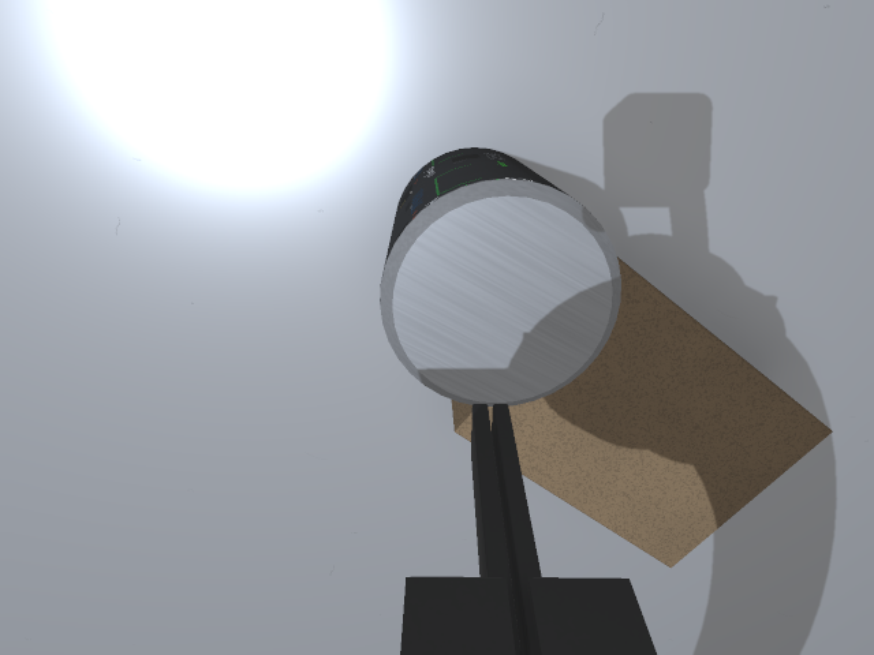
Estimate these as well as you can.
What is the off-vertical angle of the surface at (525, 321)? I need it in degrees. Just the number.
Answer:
90
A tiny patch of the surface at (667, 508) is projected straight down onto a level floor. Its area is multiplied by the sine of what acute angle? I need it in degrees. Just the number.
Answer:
90
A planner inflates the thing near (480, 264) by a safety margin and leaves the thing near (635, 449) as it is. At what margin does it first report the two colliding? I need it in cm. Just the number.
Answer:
0.4
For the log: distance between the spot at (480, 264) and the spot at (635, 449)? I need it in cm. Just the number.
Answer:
14.5
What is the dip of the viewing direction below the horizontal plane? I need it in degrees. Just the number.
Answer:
67
